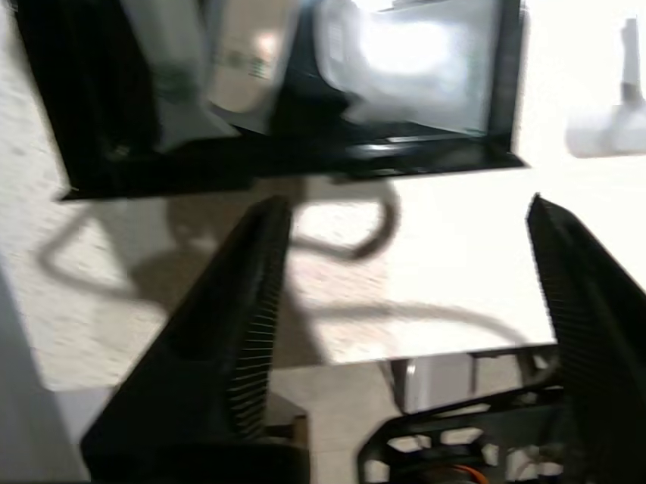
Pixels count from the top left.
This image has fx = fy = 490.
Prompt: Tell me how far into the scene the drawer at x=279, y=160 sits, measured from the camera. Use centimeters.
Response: Close to 24.6 centimeters.

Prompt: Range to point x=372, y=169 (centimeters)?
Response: 23.6 centimeters.

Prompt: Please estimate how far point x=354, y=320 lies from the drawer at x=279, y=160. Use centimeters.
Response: That's roughly 11.8 centimeters.

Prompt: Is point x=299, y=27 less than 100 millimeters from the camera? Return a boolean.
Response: False

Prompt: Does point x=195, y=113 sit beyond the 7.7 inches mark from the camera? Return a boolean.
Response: True

